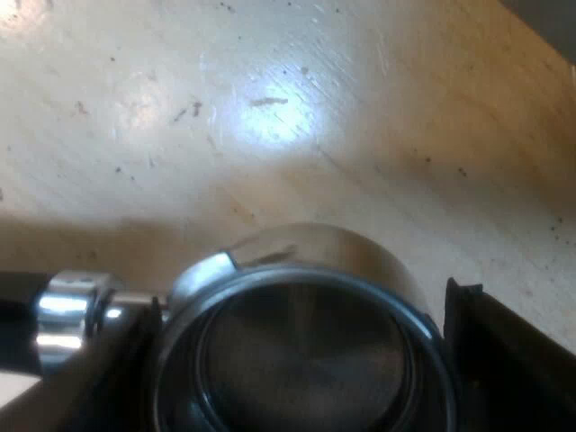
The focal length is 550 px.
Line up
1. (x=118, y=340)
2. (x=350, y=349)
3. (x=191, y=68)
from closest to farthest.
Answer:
(x=118, y=340)
(x=350, y=349)
(x=191, y=68)

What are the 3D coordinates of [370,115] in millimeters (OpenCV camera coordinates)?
(20, -29, 145)

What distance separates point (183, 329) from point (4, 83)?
10.0cm

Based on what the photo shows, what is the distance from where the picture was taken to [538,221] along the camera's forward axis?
149 mm

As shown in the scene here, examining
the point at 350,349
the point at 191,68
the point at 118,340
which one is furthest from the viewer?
the point at 191,68

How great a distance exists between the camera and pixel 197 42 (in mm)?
144

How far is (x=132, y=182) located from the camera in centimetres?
15.7

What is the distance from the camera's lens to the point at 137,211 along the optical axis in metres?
0.160

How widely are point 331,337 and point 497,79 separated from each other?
0.077 m

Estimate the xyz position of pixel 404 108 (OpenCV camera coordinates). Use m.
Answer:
(0.028, -0.031, 0.143)

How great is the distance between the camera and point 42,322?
0.401 ft

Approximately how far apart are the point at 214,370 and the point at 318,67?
3.13 inches

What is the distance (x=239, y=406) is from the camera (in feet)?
0.416

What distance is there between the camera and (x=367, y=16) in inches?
5.42

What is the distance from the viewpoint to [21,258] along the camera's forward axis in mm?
168

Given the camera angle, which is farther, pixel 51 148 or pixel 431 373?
pixel 51 148

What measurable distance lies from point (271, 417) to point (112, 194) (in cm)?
7.8

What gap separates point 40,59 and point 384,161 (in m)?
0.097

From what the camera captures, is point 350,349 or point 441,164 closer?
point 350,349

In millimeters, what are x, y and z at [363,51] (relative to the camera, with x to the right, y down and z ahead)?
(17, -44, 140)

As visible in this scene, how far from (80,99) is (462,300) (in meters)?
0.113

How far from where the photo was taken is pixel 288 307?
0.123 metres

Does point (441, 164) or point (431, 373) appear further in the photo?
point (441, 164)
